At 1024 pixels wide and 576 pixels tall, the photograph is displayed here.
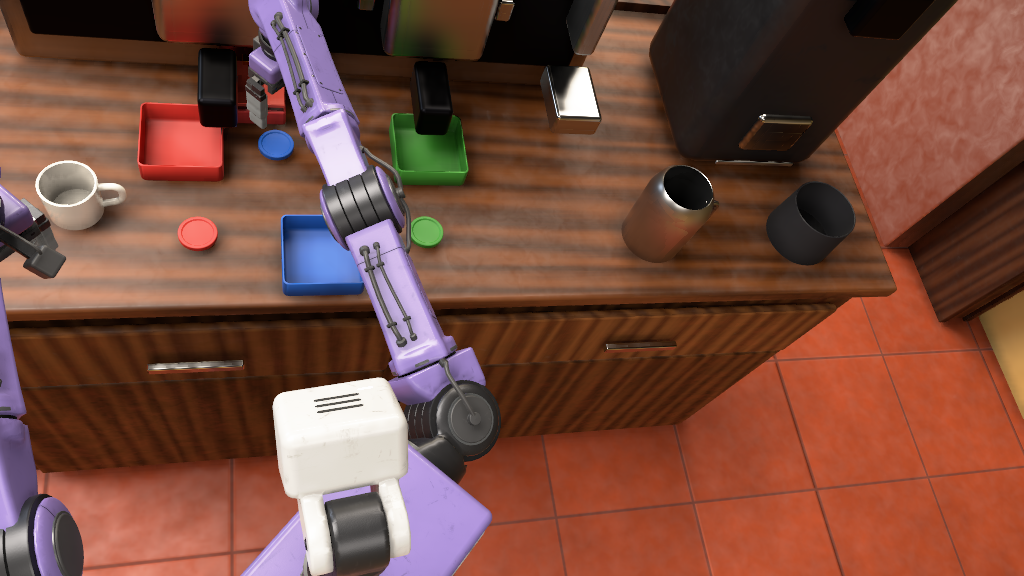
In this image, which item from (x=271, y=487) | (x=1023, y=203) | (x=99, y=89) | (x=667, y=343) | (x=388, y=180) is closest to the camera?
(x=388, y=180)

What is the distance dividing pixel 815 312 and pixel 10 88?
156.8cm

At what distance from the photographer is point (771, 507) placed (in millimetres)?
2412

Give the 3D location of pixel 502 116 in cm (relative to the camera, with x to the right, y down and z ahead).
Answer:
(-1.9, -33.9, 161.3)

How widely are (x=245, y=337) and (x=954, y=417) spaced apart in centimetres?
238.3

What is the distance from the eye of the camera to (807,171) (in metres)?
1.759

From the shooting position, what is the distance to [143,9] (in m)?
1.318

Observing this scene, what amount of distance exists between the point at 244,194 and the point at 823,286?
43.69 inches

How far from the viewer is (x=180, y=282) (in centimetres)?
128.8

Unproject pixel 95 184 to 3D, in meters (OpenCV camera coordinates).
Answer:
(-0.635, -0.158, 1.245)

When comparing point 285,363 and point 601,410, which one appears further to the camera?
point 601,410

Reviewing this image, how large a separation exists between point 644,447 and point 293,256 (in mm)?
1387

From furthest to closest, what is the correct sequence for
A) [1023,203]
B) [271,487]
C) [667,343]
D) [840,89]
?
[1023,203]
[271,487]
[667,343]
[840,89]

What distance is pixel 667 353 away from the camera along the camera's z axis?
5.926ft

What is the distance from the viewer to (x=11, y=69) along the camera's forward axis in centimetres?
138.5

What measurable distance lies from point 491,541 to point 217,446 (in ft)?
2.438

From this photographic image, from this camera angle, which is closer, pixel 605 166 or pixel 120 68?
pixel 120 68

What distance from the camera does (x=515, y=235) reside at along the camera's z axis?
1.490m

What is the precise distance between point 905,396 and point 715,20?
1765mm

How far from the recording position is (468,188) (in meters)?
1.512

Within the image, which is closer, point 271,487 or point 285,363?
point 285,363

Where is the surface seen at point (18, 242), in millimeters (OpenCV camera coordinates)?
(-454, -42, 751)

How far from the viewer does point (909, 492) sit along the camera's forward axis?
2.557 m
